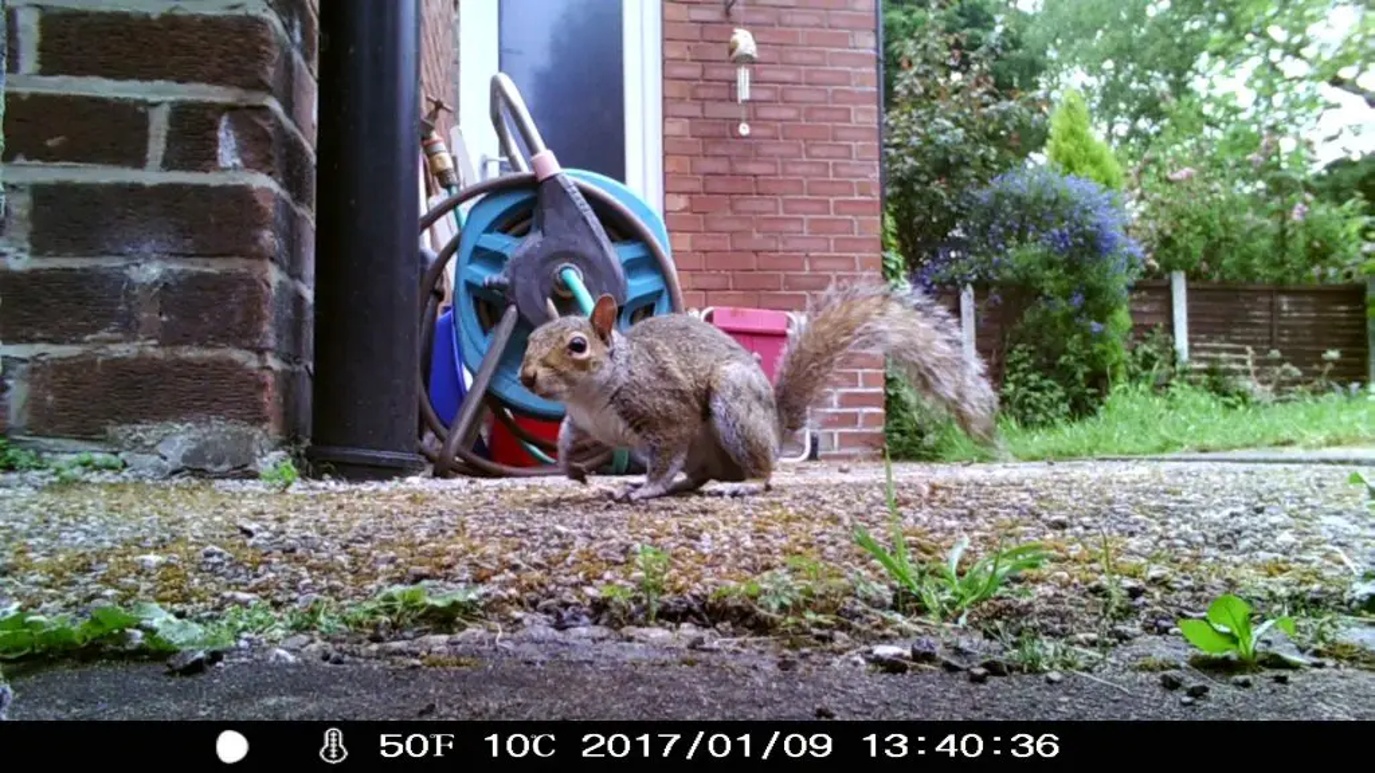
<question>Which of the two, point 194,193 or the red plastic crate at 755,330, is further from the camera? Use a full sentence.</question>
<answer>Between point 194,193 and the red plastic crate at 755,330, the one lying at greater depth is the red plastic crate at 755,330.</answer>
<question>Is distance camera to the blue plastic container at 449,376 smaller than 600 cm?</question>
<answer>yes</answer>
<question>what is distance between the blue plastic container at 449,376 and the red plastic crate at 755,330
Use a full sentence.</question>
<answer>The distance separating the blue plastic container at 449,376 and the red plastic crate at 755,330 is roughly 64.8 cm.</answer>
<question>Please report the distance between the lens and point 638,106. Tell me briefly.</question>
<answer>Looking through the camera, point 638,106 is about 361.6 cm away.</answer>
